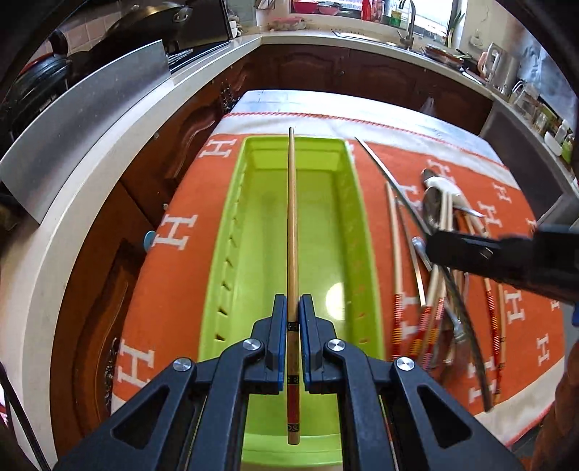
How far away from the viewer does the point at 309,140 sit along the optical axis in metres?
0.232

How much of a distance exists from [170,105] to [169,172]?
0.389 feet

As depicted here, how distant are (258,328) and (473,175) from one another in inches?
16.99

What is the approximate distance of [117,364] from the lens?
14.5 centimetres

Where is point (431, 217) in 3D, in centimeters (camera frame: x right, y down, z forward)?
(16.4, -3.3, 21.5)

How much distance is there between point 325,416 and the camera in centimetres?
13.5

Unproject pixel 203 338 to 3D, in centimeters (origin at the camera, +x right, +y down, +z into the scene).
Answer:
(-5.4, 5.9, 12.6)

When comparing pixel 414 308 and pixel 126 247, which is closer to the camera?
pixel 414 308

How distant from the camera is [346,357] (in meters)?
0.072

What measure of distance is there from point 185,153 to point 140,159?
14.0cm

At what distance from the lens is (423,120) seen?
38.1cm

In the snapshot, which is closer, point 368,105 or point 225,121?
point 225,121

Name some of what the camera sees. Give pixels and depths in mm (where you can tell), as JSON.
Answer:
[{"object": "green tray", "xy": [336, 296], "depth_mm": 186}, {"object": "window", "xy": [430, 14]}]

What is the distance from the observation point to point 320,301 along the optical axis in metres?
0.184

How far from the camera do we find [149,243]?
293 millimetres

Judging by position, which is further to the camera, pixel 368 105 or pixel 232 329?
pixel 368 105

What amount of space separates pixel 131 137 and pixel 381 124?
0.403m

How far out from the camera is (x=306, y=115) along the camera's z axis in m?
0.343
